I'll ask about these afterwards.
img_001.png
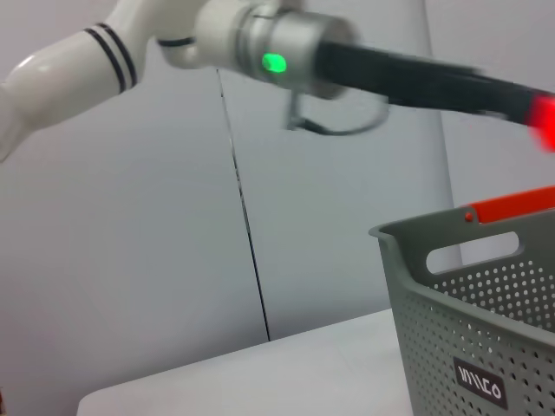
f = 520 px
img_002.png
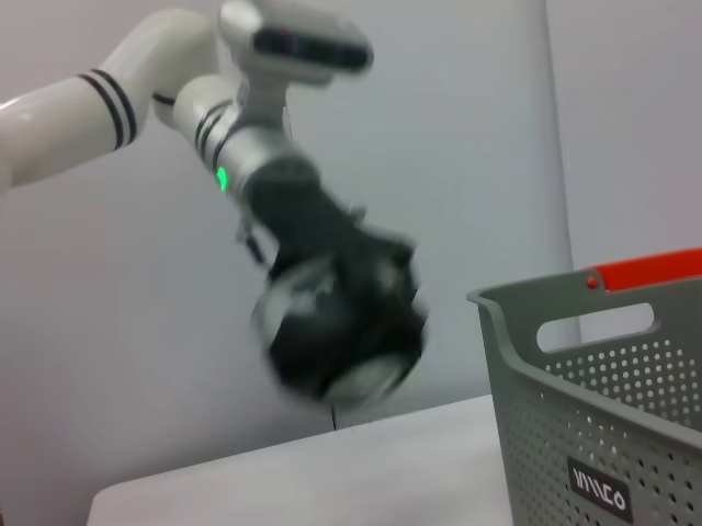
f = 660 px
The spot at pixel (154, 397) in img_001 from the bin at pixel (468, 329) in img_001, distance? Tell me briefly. I'd say 47.1 centimetres.
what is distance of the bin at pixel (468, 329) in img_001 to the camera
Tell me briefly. About 36.8 centimetres.
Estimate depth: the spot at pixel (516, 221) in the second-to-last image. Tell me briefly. About 56.7 centimetres.
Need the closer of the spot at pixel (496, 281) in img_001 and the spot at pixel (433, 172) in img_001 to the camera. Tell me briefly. That would be the spot at pixel (496, 281) in img_001.
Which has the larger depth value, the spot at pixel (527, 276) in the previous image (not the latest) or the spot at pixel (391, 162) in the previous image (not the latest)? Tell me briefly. The farther one is the spot at pixel (391, 162) in the previous image (not the latest).
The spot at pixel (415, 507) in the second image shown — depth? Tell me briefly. Around 59.7 centimetres.
